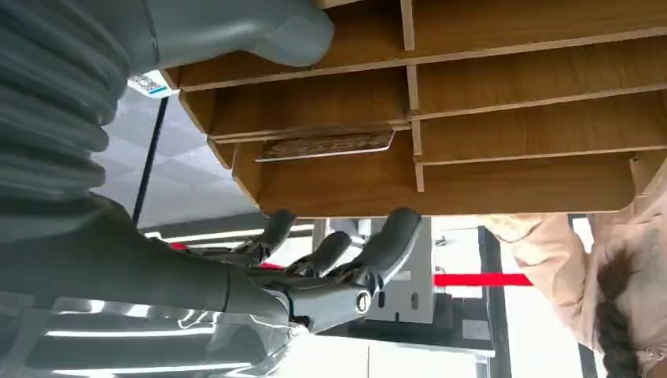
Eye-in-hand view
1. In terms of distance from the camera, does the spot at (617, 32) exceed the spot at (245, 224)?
No
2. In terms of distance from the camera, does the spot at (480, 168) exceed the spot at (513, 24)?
Yes
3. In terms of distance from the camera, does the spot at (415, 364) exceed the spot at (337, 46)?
Yes
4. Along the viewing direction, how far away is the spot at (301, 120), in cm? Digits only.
16.4
